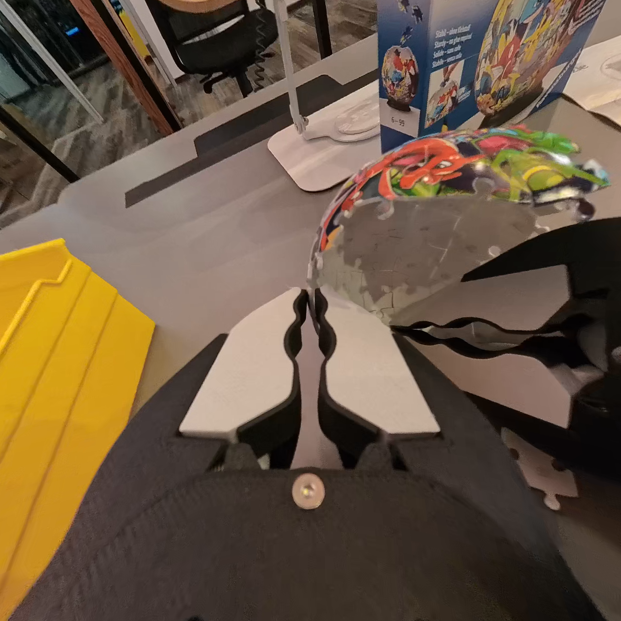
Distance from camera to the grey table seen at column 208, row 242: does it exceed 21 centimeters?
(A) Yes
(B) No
A

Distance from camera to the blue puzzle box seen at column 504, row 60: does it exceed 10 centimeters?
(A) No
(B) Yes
B

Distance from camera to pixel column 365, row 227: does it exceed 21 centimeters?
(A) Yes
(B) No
B

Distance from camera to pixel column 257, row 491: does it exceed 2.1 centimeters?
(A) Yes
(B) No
A

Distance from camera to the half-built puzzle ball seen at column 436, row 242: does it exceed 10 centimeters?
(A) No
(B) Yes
B

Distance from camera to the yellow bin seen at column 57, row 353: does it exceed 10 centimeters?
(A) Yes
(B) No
A

